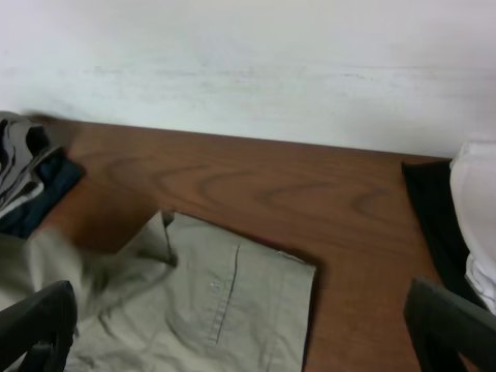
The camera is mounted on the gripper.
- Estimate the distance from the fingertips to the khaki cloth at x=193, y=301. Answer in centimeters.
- 38.8 cm
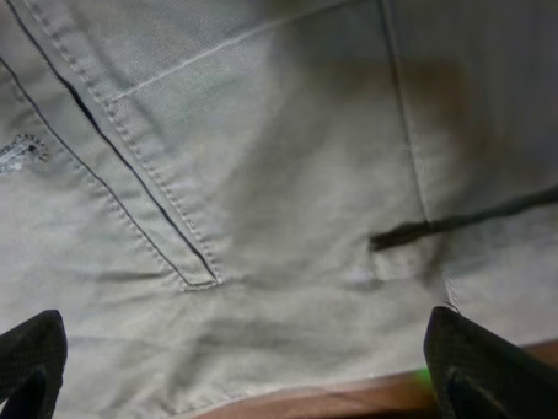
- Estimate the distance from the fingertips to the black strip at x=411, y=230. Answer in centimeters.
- 5.8 cm
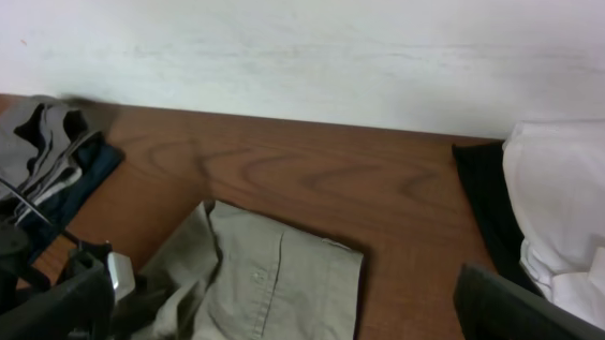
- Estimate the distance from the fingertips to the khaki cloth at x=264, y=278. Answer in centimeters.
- 37.9 cm
